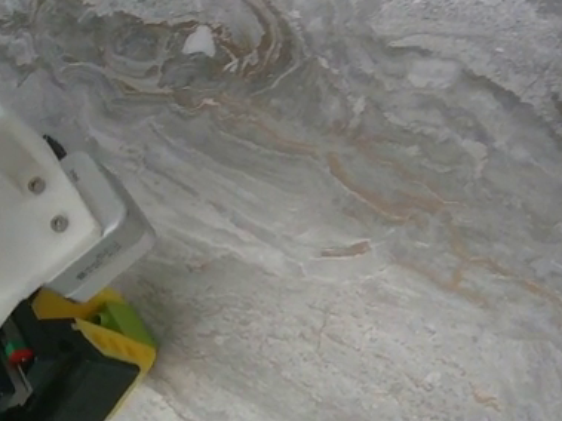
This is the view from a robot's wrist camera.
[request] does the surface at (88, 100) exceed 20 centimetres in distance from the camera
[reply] Yes
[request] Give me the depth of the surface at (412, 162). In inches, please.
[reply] It's roughly 10.6 inches from the lens.
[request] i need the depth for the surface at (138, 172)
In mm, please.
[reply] About 332 millimetres from the camera.
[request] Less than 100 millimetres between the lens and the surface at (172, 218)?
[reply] No
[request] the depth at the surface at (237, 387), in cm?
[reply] Around 28.0 centimetres.
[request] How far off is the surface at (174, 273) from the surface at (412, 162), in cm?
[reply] I'd say 13.6 centimetres.
